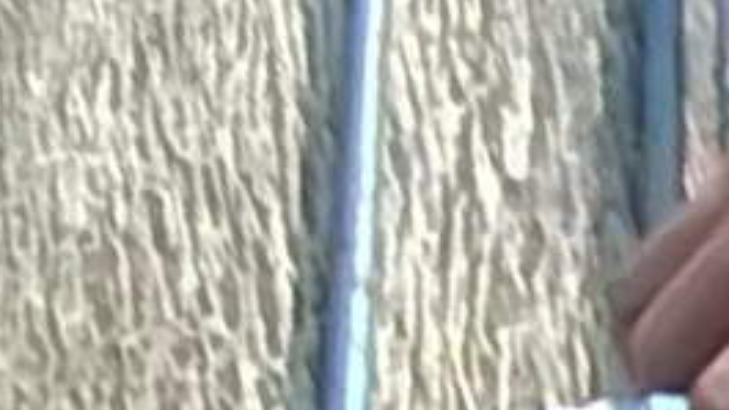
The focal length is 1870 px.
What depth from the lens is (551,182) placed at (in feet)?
1.631

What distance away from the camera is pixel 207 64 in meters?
0.527

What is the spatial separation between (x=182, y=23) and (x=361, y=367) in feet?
0.406

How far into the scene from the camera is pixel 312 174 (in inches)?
19.94

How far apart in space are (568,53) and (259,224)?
0.097 metres

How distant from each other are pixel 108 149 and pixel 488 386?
0.126 metres

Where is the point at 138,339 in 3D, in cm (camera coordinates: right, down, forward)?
(-5.7, 3.4, 48.9)

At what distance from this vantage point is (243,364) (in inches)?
18.96

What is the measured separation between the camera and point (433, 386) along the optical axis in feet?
1.546

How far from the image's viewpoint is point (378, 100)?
51.2 centimetres

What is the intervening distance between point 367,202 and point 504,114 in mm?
47

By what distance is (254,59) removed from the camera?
1.725 feet

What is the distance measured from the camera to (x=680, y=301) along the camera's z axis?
37.9cm

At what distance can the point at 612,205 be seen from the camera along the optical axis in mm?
492

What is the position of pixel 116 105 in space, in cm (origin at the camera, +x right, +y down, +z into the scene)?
(-6.8, -2.7, 52.4)

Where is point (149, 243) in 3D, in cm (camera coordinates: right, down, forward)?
(-5.6, 1.0, 50.2)

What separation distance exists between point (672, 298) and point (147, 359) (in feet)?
0.521

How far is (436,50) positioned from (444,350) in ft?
0.299
